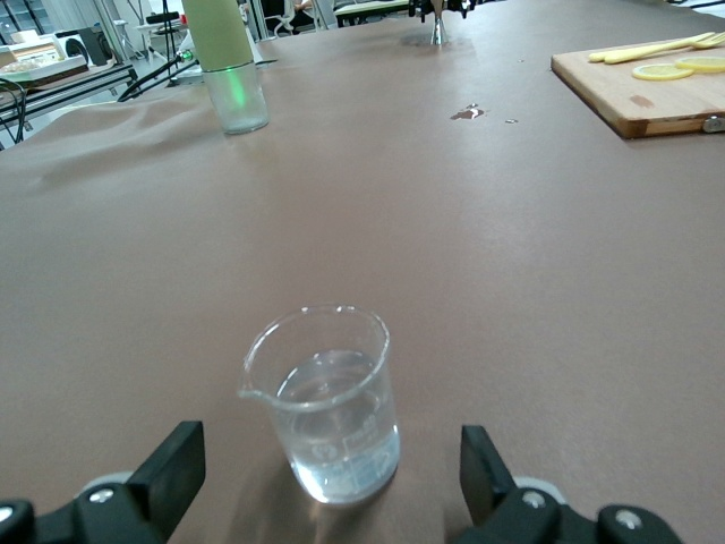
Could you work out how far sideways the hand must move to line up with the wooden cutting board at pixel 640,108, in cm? Right by 27.1 cm
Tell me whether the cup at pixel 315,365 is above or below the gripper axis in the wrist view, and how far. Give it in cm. Up by 2.1 cm
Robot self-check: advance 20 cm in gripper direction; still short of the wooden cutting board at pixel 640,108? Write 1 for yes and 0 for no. 1
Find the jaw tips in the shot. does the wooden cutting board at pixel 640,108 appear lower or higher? Higher
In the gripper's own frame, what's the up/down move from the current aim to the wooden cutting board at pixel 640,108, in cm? Up by 18.5 cm
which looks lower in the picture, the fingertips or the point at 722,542 The point at 722,542
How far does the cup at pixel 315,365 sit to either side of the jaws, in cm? Left by 0.9 cm
